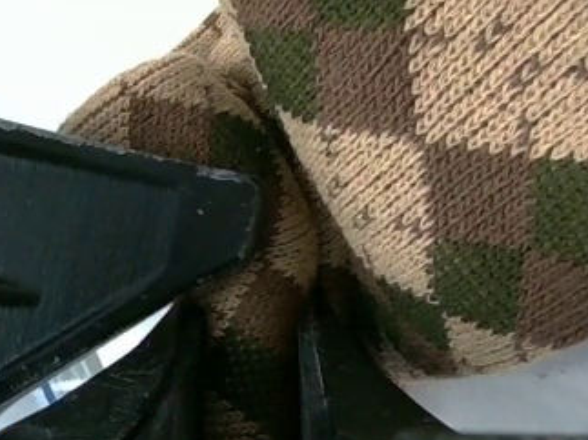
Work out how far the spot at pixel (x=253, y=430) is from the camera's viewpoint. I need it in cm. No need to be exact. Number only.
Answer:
12
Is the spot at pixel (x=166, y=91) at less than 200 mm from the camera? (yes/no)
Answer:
yes
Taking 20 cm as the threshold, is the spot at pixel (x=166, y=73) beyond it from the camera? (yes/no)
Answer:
no
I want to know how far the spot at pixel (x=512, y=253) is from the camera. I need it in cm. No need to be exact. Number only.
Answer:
9
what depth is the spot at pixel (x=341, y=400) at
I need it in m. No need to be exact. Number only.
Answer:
0.09
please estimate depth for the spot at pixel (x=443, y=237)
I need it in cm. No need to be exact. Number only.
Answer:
9
